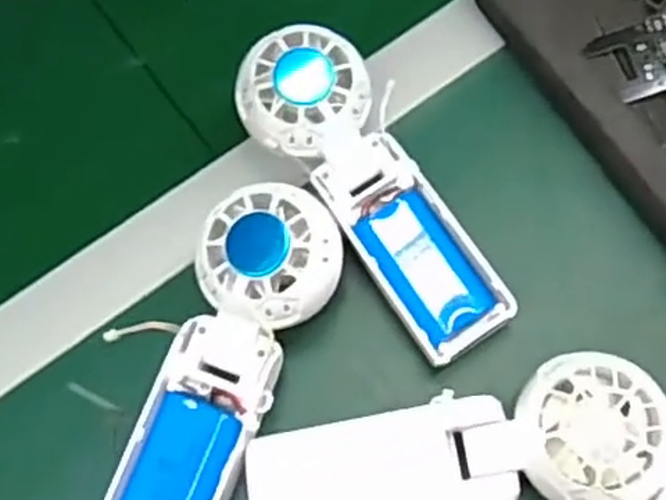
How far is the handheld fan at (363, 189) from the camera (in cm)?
39.4
